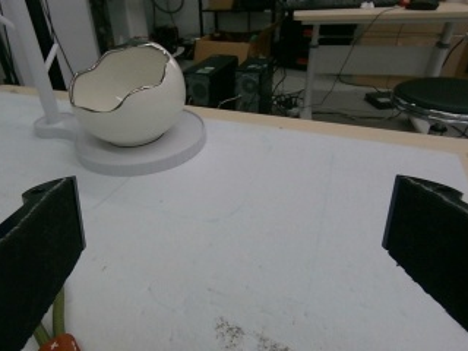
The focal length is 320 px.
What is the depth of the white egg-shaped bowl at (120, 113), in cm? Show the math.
Actual size: about 12.2 cm
Opposite edges: (85, 128), (175, 64)
Size in the image = sqrt((175 - 85)^2 + (128 - 64)^2) = 110 px
Distance = focal length * actual size / size in the image = 320 * 12.2 / 110 = 35.5 cm
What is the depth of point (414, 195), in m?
0.082
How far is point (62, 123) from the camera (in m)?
0.450
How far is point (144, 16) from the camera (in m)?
2.929
